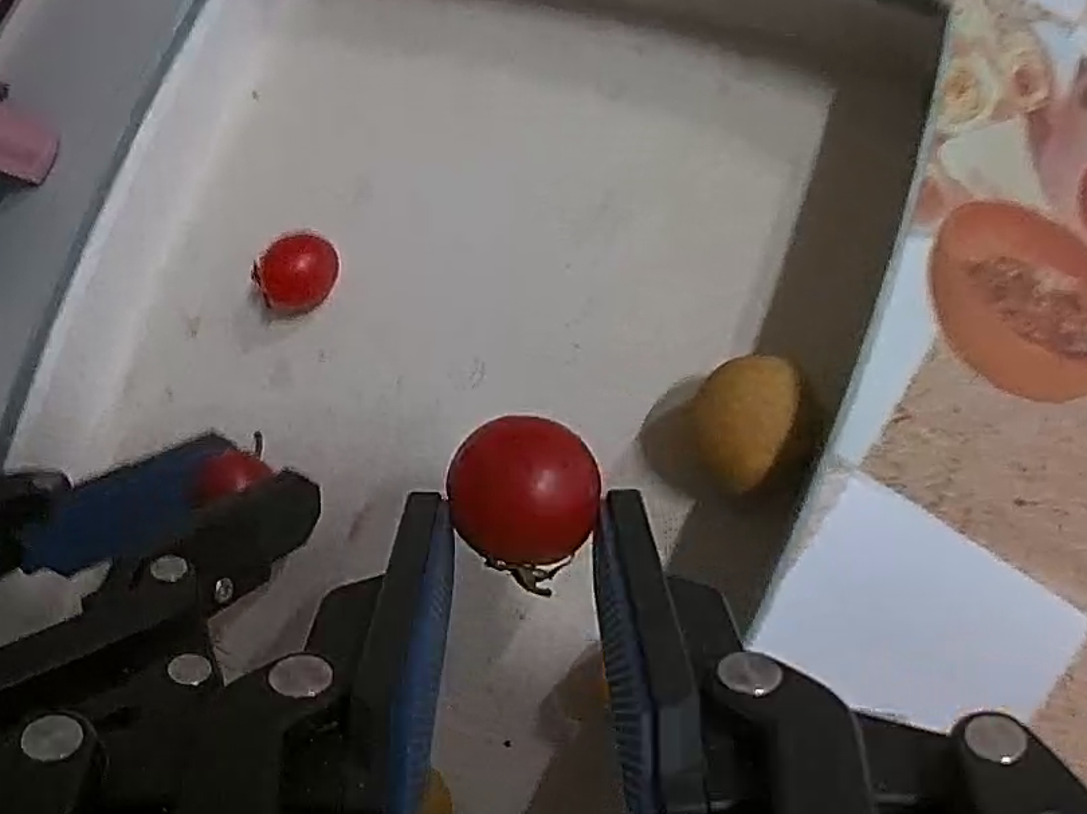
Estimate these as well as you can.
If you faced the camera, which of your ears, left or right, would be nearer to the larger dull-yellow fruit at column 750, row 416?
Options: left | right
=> left
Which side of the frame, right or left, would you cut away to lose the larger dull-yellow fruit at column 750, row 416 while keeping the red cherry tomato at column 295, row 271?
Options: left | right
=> right
